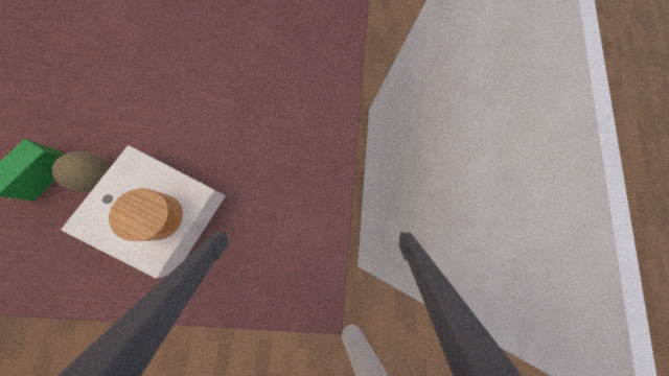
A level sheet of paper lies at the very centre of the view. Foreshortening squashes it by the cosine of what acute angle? approximately 14 deg
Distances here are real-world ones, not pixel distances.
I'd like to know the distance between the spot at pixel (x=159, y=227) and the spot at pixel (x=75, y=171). approximately 11.4 cm
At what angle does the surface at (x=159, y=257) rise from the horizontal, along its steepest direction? approximately 0 deg
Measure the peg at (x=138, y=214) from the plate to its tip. approximately 2.8 cm
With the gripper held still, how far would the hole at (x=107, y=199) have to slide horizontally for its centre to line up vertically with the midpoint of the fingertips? approximately 20.3 cm
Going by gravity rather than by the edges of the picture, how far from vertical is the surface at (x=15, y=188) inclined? approximately 0 deg
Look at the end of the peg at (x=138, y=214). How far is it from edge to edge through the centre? approximately 4.7 cm
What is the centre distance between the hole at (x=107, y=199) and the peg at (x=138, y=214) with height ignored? approximately 5.1 cm
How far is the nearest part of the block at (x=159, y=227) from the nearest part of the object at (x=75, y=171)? approximately 1.0 cm
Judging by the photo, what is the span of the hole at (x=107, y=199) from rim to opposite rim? approximately 1.0 cm
